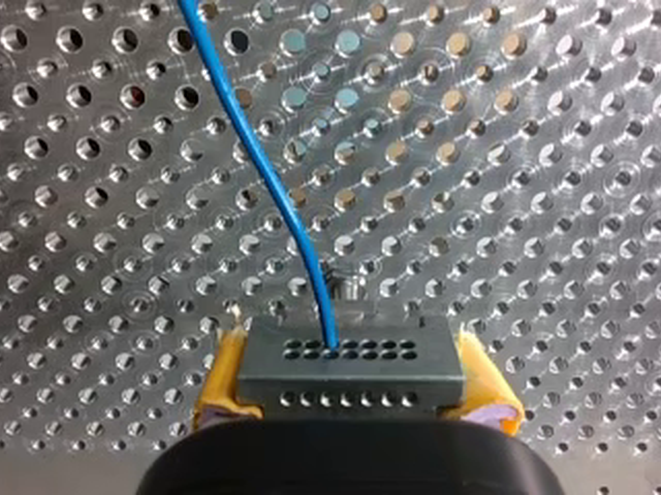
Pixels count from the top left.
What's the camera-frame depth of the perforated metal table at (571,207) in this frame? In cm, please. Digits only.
25.6
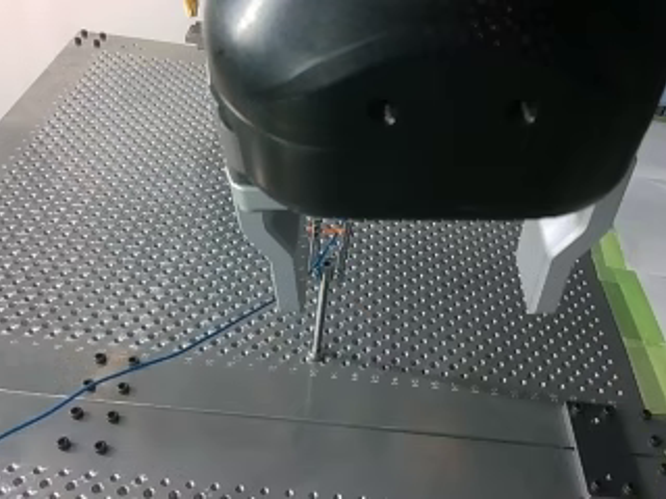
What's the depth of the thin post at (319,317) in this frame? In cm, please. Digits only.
58.8
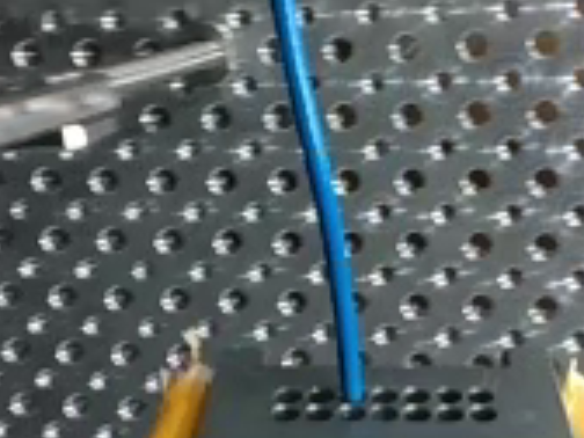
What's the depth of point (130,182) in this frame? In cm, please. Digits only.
34.0
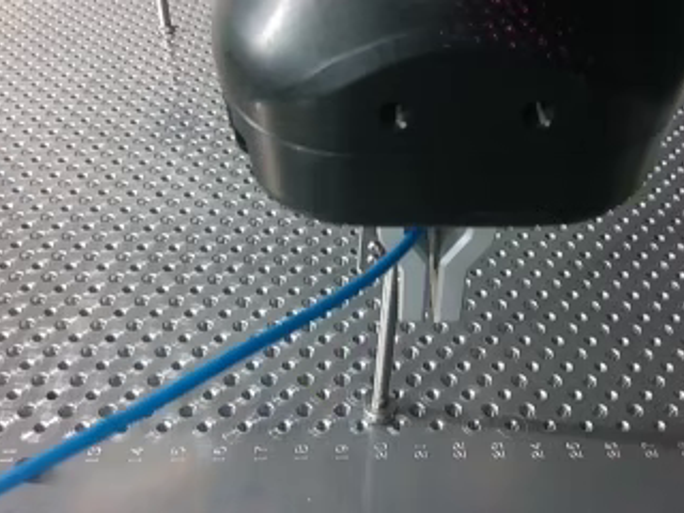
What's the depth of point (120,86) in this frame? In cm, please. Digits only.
60.5
